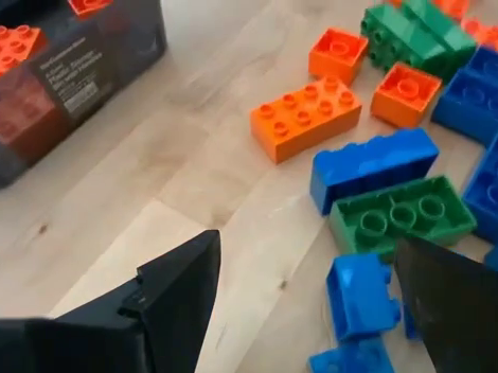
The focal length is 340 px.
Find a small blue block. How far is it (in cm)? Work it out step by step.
Position in the image: (365, 312)
Edge pixels: (353, 254), (370, 334)
Size in pixels = sqrt((370 - 353)**2 + (334 - 254)**2) = 82 px
Physical size ~ 3.3 cm
Depth = focal length * physical size / size in pixels = 340 * 3.3 / 82 = 13.7 cm
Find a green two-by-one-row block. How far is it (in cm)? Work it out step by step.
Position in the image: (416, 208)
Edge pixels: (335, 238), (464, 205)
Size in pixels = sqrt((464 - 335)**2 + (238 - 205)**2) = 133 px
Physical size ~ 6.7 cm
Depth = focal length * physical size / size in pixels = 340 * 6.7 / 133 = 17.1 cm
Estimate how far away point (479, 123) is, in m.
0.210
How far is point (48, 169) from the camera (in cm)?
21.4
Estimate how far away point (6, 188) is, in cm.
20.7
